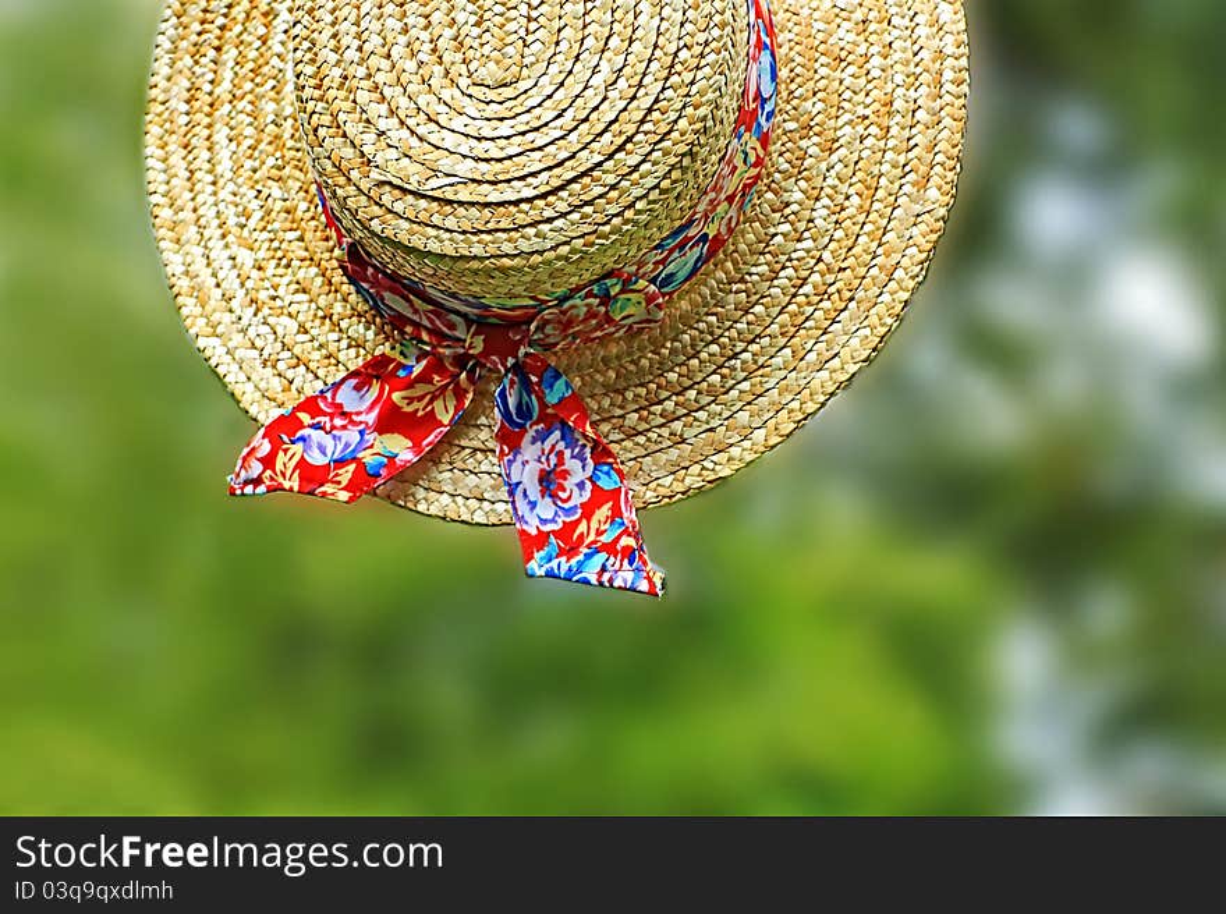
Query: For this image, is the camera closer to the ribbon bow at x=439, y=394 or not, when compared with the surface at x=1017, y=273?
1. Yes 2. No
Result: 1
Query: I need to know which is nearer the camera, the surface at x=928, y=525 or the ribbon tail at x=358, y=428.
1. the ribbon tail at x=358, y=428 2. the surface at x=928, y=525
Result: 1
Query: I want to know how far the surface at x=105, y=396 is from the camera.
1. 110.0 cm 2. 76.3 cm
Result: 1
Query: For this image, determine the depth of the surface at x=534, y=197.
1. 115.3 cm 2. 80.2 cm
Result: 2
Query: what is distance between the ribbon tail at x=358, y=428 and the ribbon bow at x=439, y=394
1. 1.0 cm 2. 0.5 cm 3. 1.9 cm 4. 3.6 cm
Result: 4
